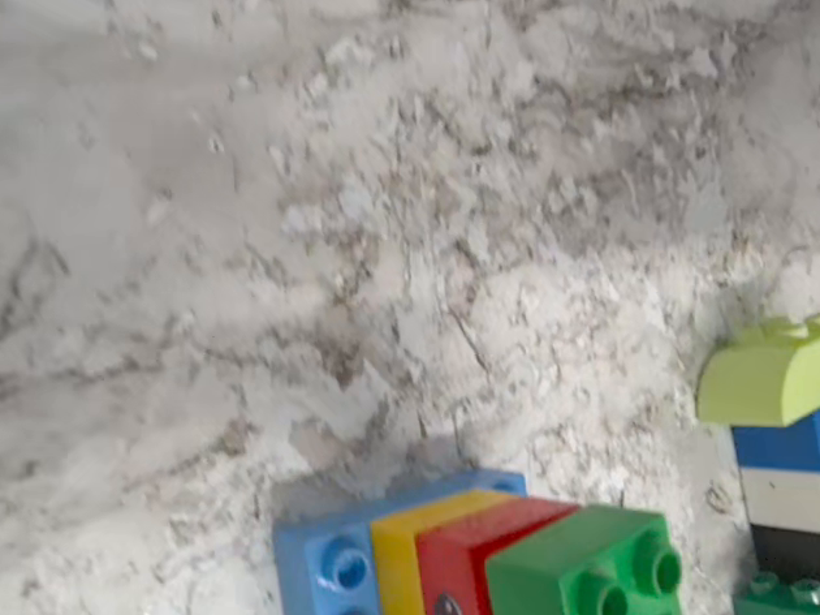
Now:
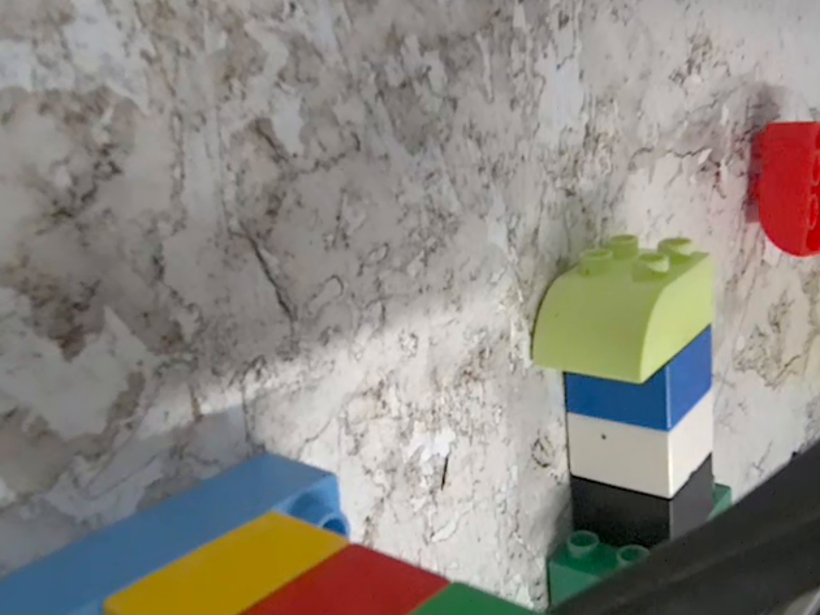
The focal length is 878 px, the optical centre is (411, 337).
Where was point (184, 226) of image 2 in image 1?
[411, 308]
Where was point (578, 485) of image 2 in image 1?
[758, 533]
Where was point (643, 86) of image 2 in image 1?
[789, 197]
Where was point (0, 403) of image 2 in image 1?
[304, 412]
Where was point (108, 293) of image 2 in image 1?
[366, 350]
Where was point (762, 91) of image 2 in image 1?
out of view
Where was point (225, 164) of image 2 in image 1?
[437, 269]
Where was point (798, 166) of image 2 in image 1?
out of view
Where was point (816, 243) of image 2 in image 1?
out of view
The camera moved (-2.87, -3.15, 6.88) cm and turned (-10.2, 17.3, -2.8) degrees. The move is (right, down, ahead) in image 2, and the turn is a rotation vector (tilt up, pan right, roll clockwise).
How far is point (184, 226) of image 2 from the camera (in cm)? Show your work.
Match in image 1: (411, 308)
Lens distortion: small
Without the rotation = (411, 308) rotated by (10.2, -17.3, 2.8) degrees = (139, 136)
Parallax in y = 136 - 226 = -90 px
Pixels from centre = 136 - 337 = -201 px
Depth = (focal length · move down - pixels from centre · move ahead) / parallax = (878 · (-3.15) - (-201) · 6.88) / (-90) = (-2765.7 - (-1382.88)) / (-90) = -1382.82 / (-90) = 15.4 cm
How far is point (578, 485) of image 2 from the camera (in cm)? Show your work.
Match in image 1: (758, 533)
Lens distortion: small, but non-square pixels can throw off triangulation
Estimated depth ≈ 26.2 cm
